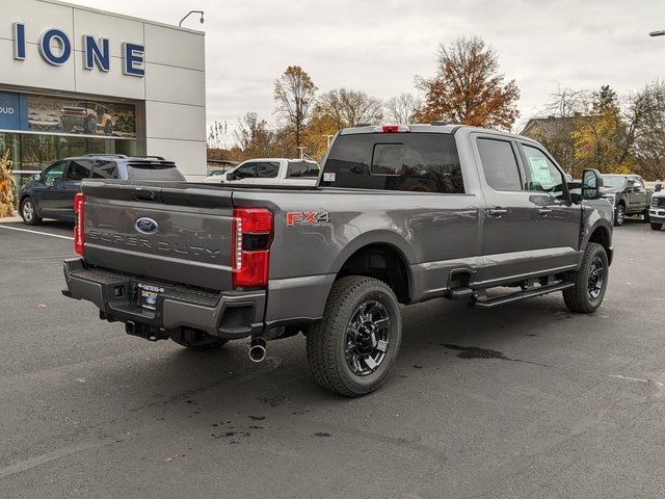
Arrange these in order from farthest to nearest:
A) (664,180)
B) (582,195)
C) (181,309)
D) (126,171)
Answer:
(664,180)
(126,171)
(582,195)
(181,309)

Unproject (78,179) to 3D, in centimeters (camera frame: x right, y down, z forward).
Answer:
(-580, -160, 1502)

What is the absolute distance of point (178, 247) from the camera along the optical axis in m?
4.23

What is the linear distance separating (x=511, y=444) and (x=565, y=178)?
158 inches

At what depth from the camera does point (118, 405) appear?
4.47m

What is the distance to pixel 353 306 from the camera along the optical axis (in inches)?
177

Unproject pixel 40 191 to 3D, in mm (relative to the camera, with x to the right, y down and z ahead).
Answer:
(-7132, -1406, 16031)

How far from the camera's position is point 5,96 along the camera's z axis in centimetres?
2012

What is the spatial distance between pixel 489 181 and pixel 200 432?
343 cm

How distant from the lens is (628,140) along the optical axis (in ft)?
125

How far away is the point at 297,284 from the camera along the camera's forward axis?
4.14 metres

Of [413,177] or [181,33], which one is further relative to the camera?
[181,33]

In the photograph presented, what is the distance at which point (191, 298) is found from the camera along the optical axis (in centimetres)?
407

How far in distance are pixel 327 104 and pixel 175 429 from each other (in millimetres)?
63417

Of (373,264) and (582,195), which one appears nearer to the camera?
(373,264)

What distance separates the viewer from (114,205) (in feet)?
15.3

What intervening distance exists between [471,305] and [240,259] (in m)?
2.62

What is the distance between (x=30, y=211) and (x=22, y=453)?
14382 mm

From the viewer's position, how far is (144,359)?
5539 millimetres

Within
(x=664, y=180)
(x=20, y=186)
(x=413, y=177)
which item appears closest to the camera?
(x=413, y=177)

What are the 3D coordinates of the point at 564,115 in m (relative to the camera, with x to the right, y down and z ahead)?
(14.09, -8.10, 39.88)

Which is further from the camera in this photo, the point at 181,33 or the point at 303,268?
the point at 181,33

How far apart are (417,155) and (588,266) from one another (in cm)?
283
